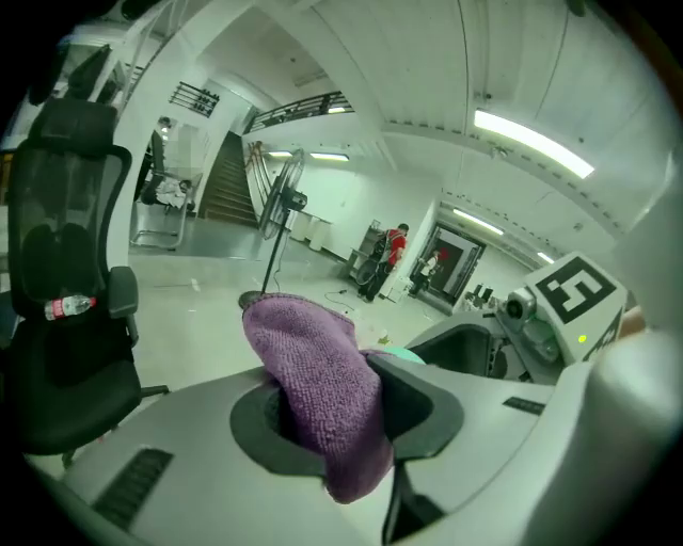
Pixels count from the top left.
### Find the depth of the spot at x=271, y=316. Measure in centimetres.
roughly 8.5 centimetres

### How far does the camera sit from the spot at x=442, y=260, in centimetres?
roughly 475.6 centimetres

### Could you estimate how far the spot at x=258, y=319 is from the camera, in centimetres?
roughly 8.6 centimetres

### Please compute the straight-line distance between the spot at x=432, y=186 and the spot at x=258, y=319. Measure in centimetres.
roughly 375.5 centimetres

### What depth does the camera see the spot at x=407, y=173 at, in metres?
roughly 3.005 metres

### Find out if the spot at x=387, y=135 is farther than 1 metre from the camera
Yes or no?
yes

